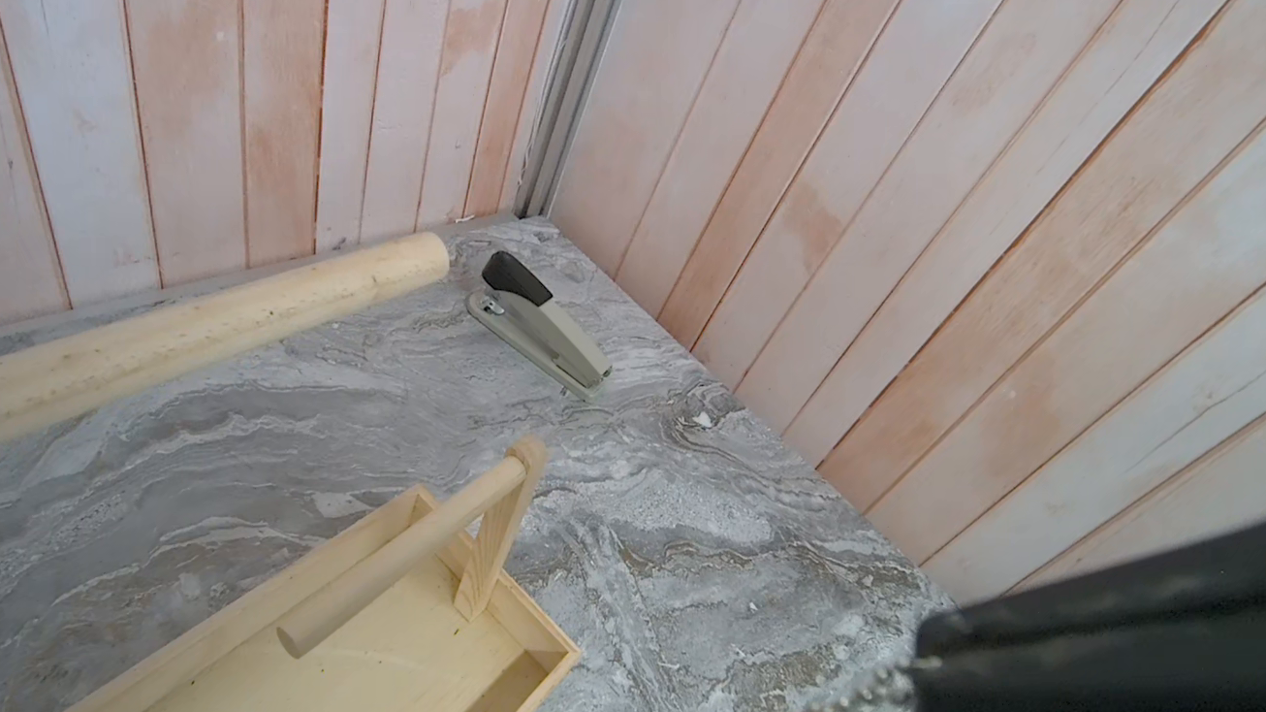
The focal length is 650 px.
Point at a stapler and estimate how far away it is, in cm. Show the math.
Position in the image: (512, 307)
Opposite edges: (482, 276), (604, 378)
Size in the image = sqrt((604 - 482)**2 + (378 - 276)**2) = 159 px
Real size ~ 14.1 cm
Distance from the camera = focal length * real size / size in the image = 650 * 14.1 / 159 = 57.6 cm
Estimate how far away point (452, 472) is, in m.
0.491
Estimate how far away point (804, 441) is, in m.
0.701
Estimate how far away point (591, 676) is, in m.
0.430
